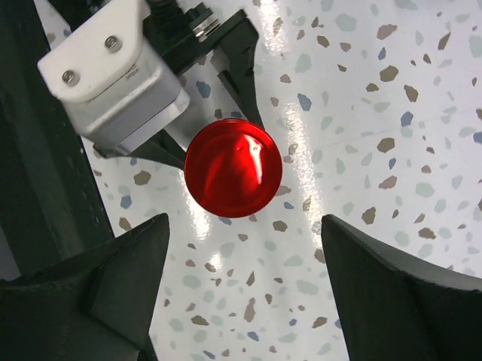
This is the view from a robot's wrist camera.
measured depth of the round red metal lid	18.5 cm
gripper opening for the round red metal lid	6.1 cm
